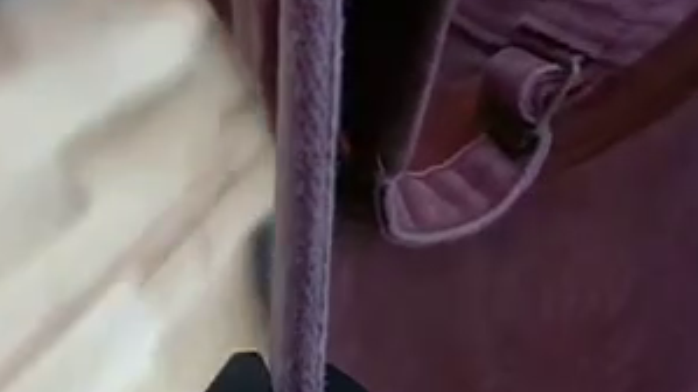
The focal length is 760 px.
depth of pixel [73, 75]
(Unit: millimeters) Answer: The depth is 476 millimeters.
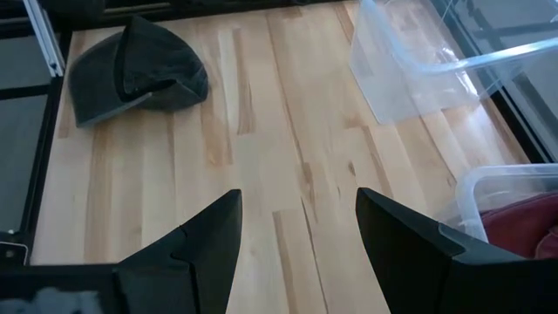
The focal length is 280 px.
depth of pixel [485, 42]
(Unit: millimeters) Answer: The depth is 510 millimeters.
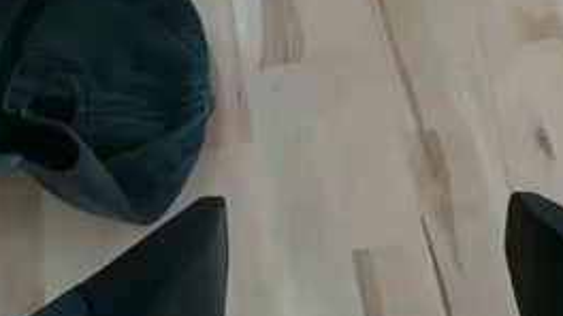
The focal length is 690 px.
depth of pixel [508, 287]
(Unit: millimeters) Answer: The depth is 385 millimeters.
